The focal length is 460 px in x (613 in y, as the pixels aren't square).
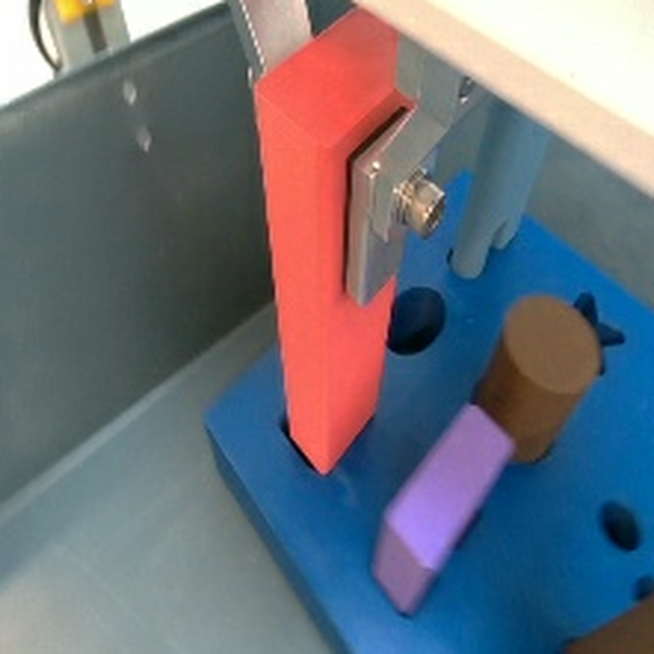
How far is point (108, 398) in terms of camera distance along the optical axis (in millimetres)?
281

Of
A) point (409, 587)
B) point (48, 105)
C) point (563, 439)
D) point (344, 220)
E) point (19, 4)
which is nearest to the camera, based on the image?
point (344, 220)

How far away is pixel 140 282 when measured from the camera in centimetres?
26.8

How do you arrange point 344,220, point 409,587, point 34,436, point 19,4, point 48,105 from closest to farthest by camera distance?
point 344,220, point 409,587, point 48,105, point 34,436, point 19,4

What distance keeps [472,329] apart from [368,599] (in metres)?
0.129

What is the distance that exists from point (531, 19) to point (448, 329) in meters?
0.213

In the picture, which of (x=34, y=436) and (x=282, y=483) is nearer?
(x=282, y=483)

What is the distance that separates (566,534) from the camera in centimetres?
21.6

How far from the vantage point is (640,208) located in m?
0.310

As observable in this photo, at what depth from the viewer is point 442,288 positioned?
0.282 m

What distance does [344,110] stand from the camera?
4.29 inches

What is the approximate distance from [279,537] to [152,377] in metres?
0.134

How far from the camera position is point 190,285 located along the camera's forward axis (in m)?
0.291

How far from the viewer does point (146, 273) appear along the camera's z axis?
26.8 cm

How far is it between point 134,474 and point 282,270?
0.181 m

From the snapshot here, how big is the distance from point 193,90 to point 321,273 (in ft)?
0.521

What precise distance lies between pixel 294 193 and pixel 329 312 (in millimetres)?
34

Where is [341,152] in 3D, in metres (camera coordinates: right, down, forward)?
(0.003, -0.031, 0.108)

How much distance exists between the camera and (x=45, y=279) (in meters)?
0.232

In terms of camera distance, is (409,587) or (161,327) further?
(161,327)

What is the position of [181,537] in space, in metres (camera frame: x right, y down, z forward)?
(-0.082, 0.089, 0.258)

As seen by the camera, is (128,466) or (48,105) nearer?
(48,105)

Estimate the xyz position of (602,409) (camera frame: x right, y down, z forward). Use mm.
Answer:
(145, 33, 247)
